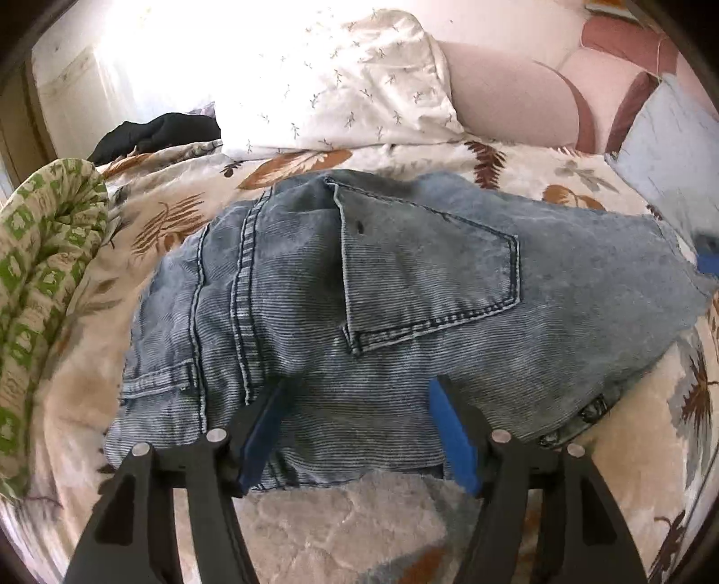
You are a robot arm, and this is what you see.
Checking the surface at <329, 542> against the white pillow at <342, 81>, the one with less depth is the surface at <329, 542>.
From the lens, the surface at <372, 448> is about 9.8 cm away.
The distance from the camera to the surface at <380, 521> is 9.5 cm.
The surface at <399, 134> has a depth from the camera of 33.6 cm.
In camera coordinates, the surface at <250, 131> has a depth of 31.9 cm.
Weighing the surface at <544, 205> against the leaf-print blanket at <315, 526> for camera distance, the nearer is the leaf-print blanket at <315, 526>.
